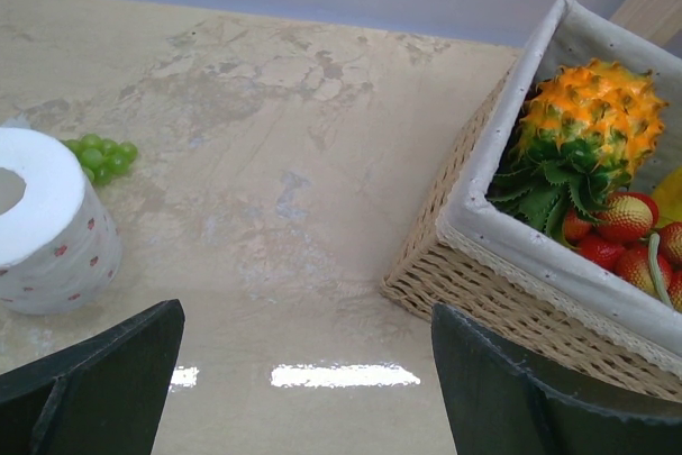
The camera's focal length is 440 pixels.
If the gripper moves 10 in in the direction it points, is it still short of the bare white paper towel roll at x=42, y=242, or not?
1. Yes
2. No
2
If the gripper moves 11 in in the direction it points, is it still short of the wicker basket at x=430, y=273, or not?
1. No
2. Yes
1
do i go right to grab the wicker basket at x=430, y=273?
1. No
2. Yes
2
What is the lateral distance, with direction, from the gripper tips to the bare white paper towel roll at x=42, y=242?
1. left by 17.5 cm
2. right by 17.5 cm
1
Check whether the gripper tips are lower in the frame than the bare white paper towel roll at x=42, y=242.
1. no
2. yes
2
